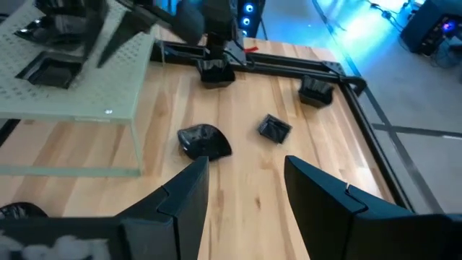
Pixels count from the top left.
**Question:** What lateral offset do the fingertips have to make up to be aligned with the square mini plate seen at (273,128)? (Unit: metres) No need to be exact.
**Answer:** right 0.08 metres

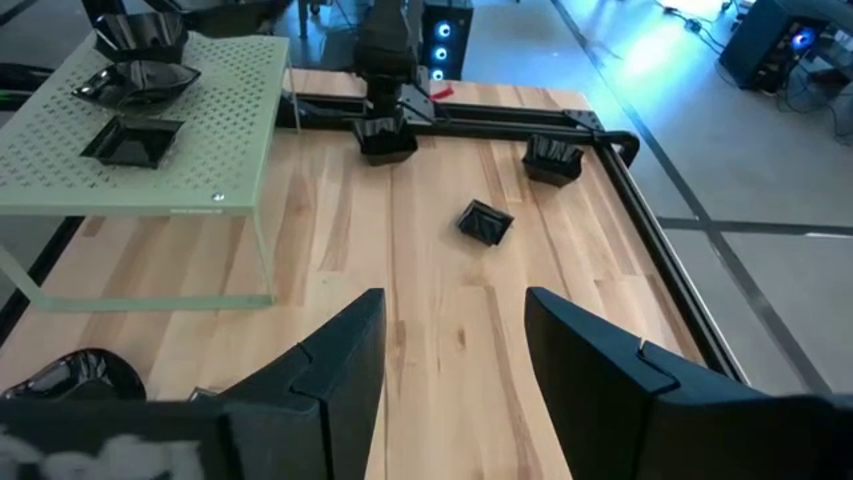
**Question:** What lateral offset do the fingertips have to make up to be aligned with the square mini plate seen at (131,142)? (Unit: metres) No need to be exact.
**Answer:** left 0.27 metres

